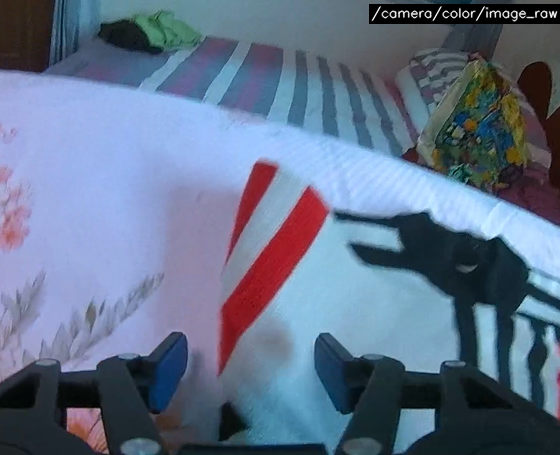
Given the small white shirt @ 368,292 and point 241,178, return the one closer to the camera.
small white shirt @ 368,292
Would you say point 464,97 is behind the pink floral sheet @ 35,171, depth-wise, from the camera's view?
Yes.
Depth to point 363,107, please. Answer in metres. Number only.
1.218
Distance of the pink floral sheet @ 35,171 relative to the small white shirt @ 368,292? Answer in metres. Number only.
0.259
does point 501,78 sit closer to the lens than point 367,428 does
No.
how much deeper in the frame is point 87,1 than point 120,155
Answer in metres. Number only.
1.003
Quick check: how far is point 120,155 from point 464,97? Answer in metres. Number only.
1.160
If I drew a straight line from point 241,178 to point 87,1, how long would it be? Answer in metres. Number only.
1.613
